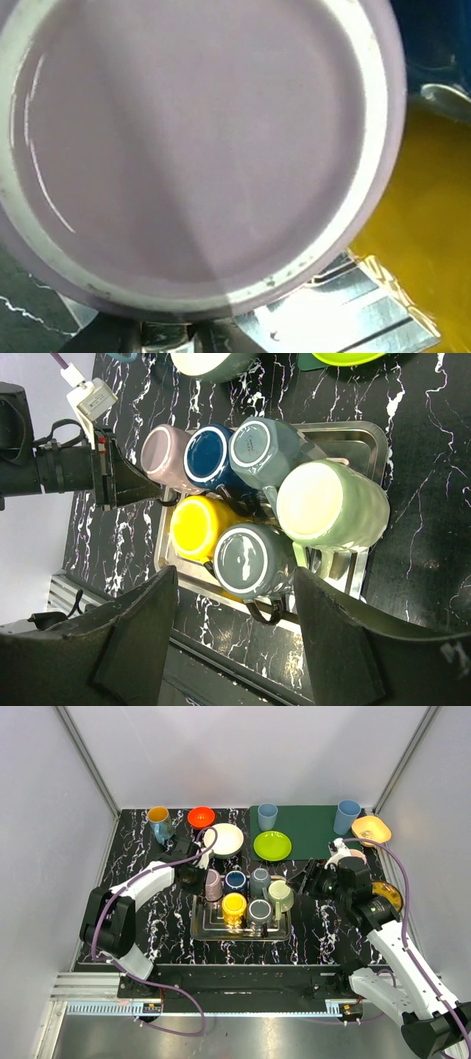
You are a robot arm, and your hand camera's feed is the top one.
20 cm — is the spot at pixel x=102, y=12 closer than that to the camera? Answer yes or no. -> Yes
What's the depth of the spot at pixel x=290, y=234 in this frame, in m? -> That's 0.104 m.
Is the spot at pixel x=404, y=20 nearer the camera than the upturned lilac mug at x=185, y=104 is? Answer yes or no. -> No
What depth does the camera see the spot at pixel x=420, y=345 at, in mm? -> It's about 256 mm away.
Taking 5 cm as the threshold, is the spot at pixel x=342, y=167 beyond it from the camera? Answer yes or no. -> Yes
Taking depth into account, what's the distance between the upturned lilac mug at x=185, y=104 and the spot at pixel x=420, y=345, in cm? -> Around 21.3 cm.
